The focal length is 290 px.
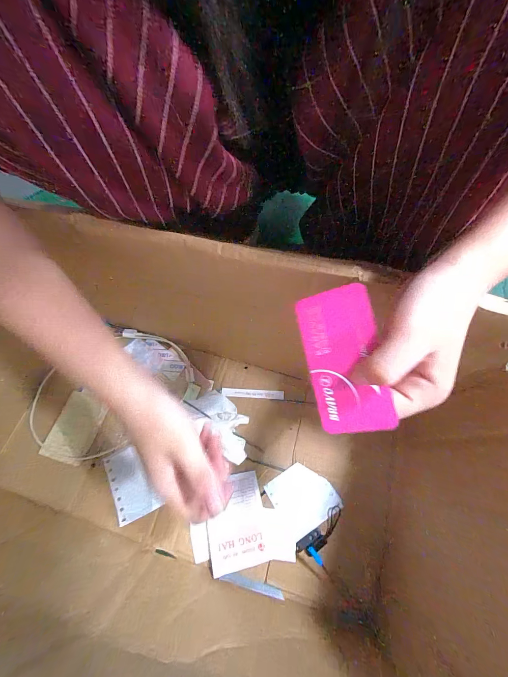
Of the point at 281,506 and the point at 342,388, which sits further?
the point at 281,506

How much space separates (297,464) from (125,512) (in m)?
0.221

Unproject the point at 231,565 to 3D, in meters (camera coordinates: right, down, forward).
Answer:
(-0.025, 0.261, 0.328)

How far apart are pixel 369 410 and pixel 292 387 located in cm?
24.5

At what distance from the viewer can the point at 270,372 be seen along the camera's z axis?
426 mm

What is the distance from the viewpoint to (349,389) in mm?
175

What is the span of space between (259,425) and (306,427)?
0.212 feet

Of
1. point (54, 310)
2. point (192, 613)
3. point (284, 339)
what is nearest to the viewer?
point (54, 310)

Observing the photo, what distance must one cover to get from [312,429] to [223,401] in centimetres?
12.9

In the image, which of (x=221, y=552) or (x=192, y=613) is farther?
(x=221, y=552)

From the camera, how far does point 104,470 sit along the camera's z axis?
1.237 ft

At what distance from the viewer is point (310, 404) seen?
40.0 cm

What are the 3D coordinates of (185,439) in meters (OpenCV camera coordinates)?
(-0.047, 0.069, 0.196)

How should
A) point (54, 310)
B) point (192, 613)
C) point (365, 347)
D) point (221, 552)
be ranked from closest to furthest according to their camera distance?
point (365, 347), point (54, 310), point (192, 613), point (221, 552)

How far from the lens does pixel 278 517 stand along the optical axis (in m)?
0.354

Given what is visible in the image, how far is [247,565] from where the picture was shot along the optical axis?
33.0cm

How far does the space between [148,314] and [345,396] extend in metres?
0.316

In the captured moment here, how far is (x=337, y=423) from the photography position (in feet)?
0.586

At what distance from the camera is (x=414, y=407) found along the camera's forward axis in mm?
165

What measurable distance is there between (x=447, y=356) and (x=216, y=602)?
348 millimetres

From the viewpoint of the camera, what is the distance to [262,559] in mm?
332

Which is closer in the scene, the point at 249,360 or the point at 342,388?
the point at 342,388

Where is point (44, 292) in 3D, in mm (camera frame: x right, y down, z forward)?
(-163, -35, 222)
